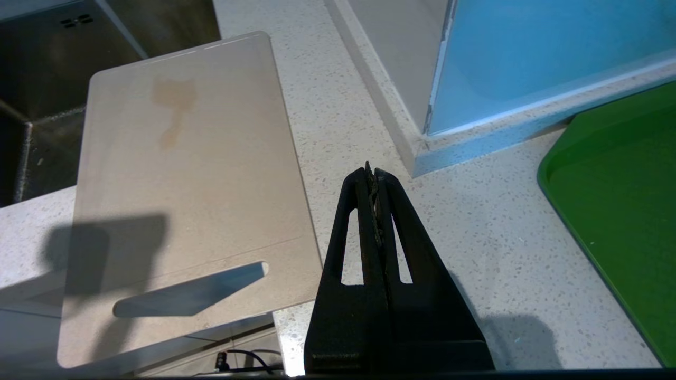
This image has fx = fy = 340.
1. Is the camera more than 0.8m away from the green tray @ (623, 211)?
no
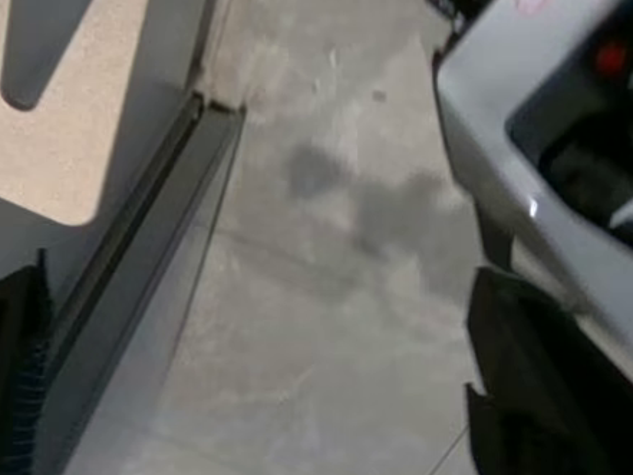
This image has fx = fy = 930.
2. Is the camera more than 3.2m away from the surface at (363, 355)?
no
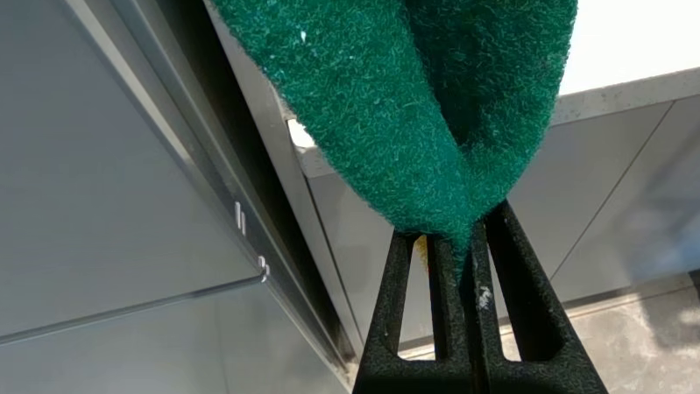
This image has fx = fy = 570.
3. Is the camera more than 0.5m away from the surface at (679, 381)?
yes
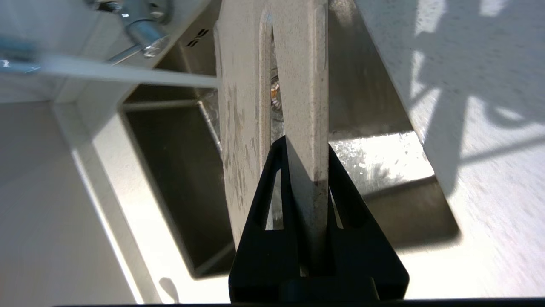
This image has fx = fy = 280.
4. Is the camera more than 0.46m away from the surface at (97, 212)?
yes
